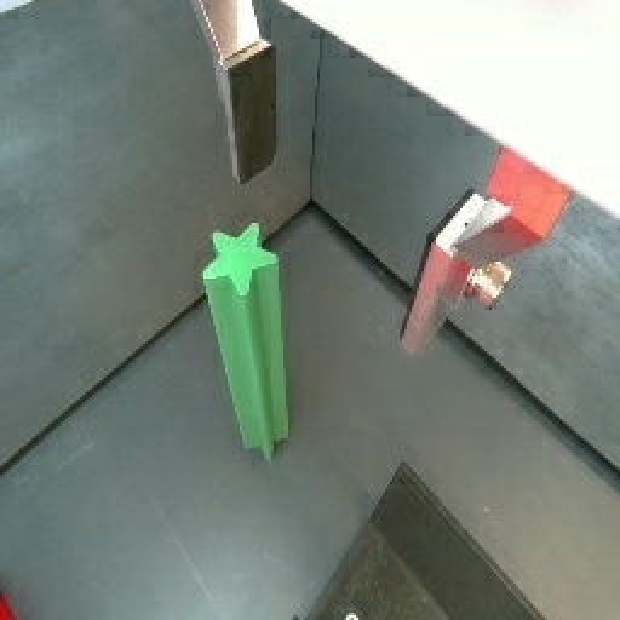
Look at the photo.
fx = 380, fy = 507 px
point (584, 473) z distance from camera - 283 mm
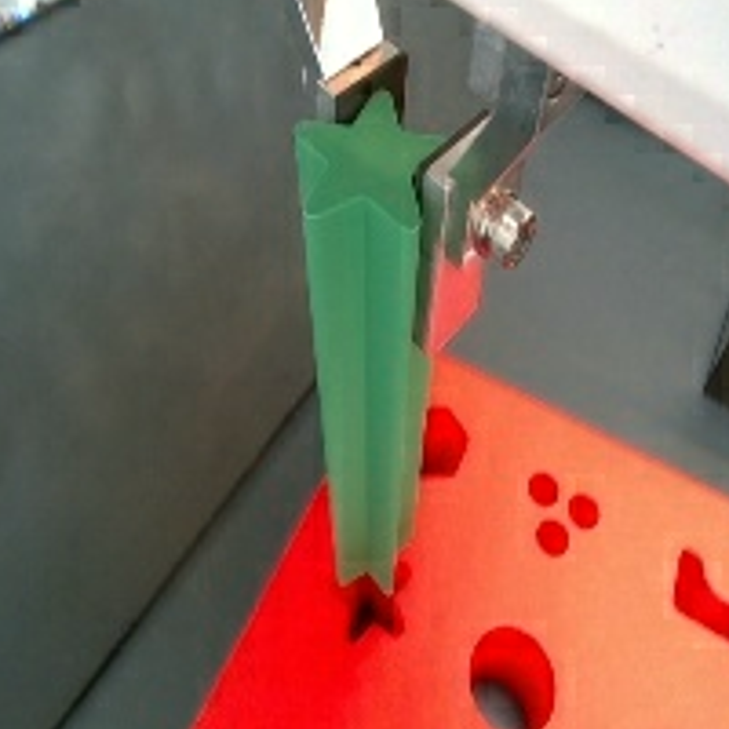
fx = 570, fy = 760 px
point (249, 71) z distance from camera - 360 mm
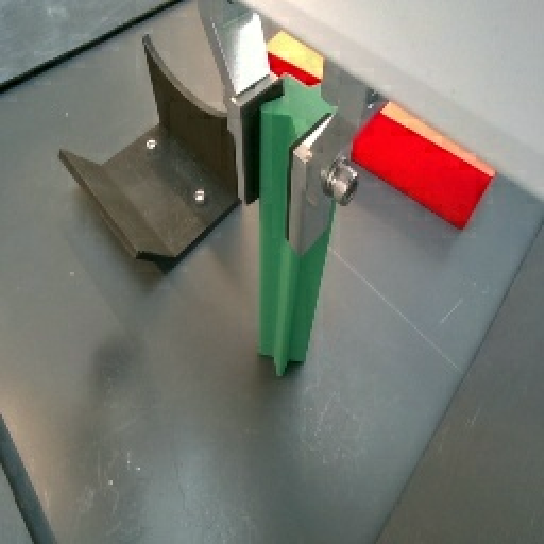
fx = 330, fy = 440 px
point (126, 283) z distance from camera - 270 mm
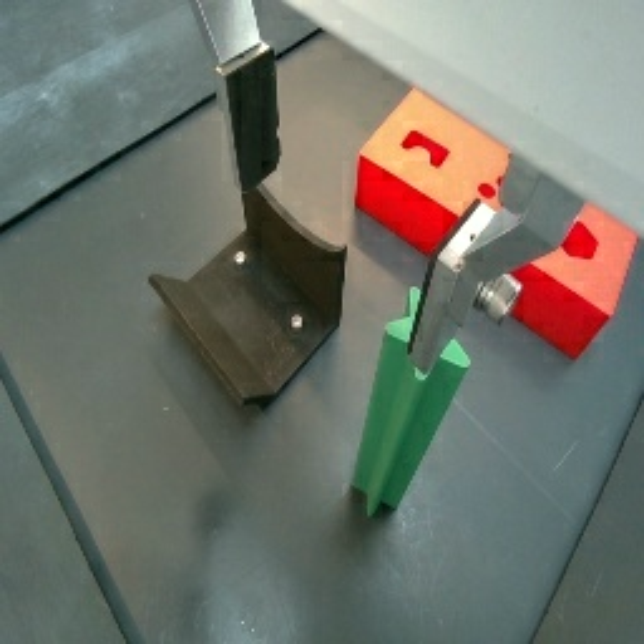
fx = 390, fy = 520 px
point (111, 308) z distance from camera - 349 mm
